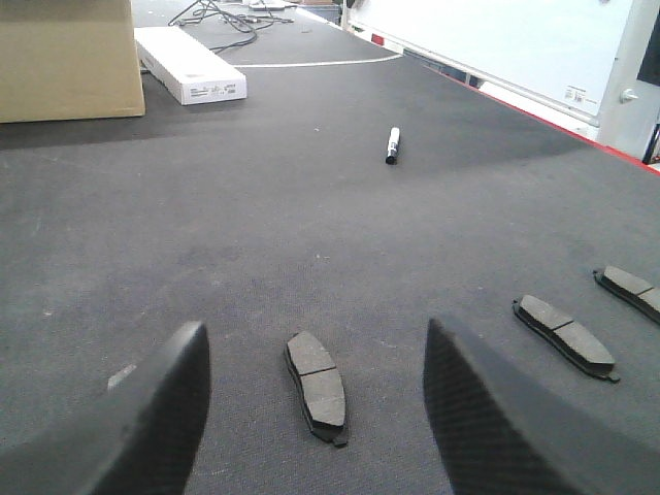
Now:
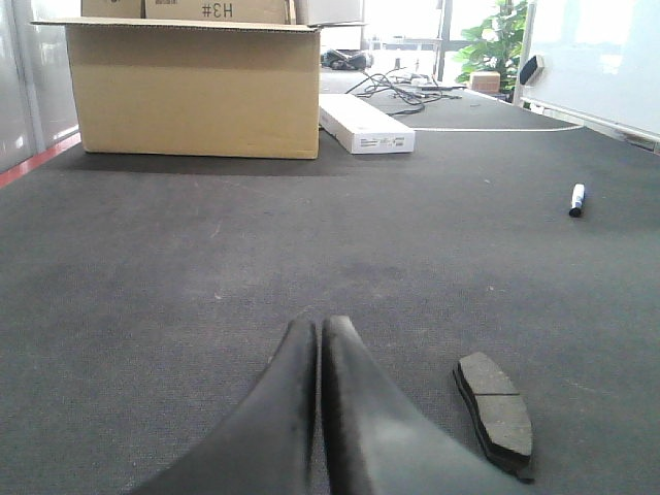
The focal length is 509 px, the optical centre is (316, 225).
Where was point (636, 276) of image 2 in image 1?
[435, 224]
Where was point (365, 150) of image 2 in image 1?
[197, 100]
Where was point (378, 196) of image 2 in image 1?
[213, 159]
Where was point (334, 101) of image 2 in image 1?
[157, 38]
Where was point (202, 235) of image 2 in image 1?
[21, 235]
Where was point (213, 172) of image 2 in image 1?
[25, 145]
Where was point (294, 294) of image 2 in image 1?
[131, 295]
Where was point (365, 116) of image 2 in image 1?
[192, 59]
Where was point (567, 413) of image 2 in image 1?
[375, 372]
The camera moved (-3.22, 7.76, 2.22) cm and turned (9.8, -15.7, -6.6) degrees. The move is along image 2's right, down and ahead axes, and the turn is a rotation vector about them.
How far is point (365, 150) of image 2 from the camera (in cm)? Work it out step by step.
Same point in image 1: (197, 100)
Lens distortion: small
Without the rotation = (197, 100) rotated by (-9.8, 15.7, 6.6) degrees = (349, 187)
Disparity in y = 187 − 150 = 37 px
Pixels from centre = 187 − 225 = -38 px
Depth = (focal length × move down − pixels from centre × move ahead) / disparity = (509 × 7.76 − (-38) × 2.22) / 37 = (3949.84 − (-84.36)) / 37 = 4034.2 / 37 = 109.0 cm
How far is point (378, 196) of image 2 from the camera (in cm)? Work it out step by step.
Same point in image 1: (213, 159)
Lens distortion: small
Without the rotation = (213, 159) rotated by (-9.8, 15.7, 6.6) degrees = (357, 244)
Disparity in y = 244 − 196 = 48 px
Pixels from centre = 244 − 225 = 19 px
Depth = (focal length × move down − pixels from centre × move ahead) / disparity = (509 × 7.76 − 19 × 2.22) / 48 = (3949.84 − 42.18) / 48 = 3907.66 / 48 = 81.4 cm
